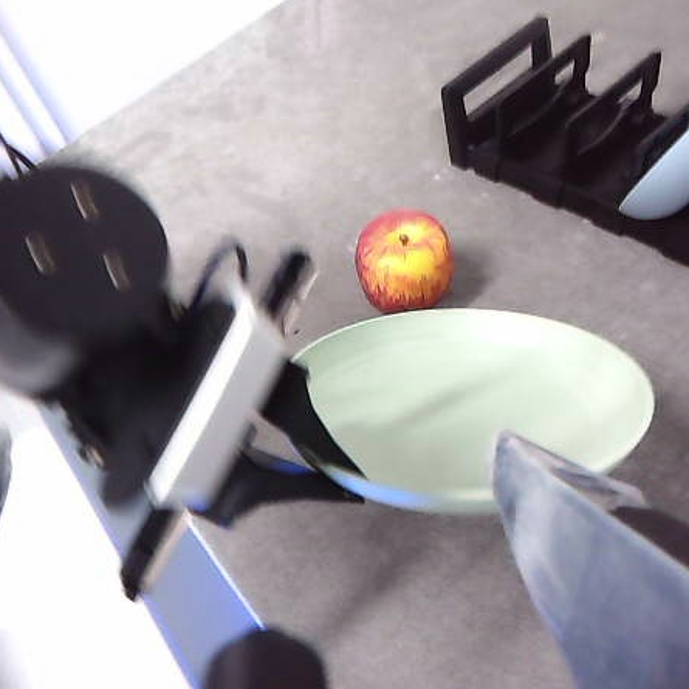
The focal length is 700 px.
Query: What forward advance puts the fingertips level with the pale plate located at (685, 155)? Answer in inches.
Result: Approximately 11in.
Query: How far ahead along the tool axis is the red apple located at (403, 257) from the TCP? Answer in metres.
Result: Approximately 0.35m.
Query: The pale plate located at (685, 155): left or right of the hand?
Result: Right.
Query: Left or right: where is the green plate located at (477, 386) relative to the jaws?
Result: Right.
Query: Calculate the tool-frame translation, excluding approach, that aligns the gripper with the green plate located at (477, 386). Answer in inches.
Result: Right 5in; down 4in.
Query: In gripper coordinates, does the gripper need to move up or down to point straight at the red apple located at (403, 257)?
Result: Down.
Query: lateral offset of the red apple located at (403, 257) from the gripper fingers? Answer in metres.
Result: Right 0.10m.
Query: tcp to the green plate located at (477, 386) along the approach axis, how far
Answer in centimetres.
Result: Approximately 22cm.
